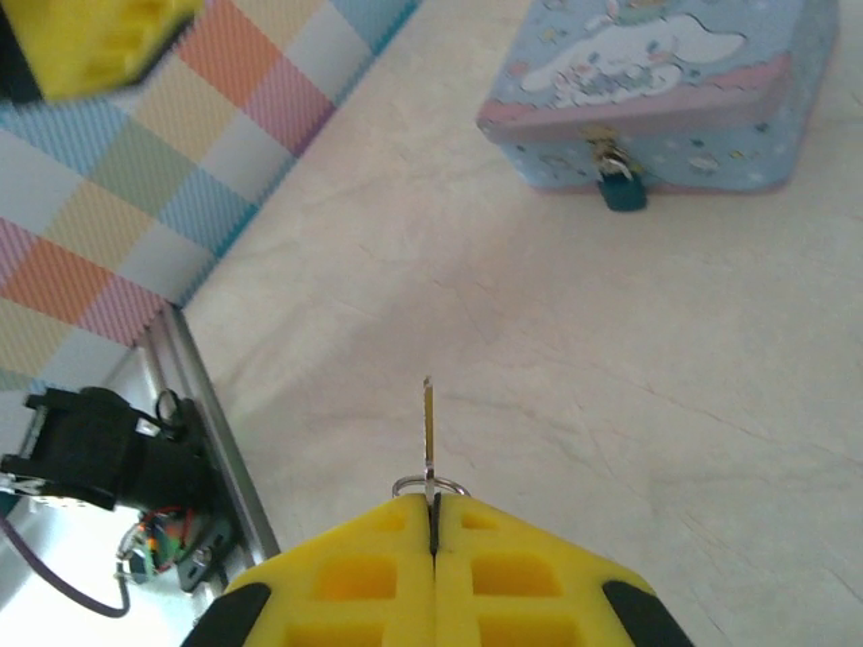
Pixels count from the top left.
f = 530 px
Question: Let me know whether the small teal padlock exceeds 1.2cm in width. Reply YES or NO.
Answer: YES

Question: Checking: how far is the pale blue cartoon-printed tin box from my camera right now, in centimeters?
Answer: 25.5cm

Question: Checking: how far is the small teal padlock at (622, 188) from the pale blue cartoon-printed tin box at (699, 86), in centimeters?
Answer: 7.5cm

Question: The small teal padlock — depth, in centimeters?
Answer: 32.1cm

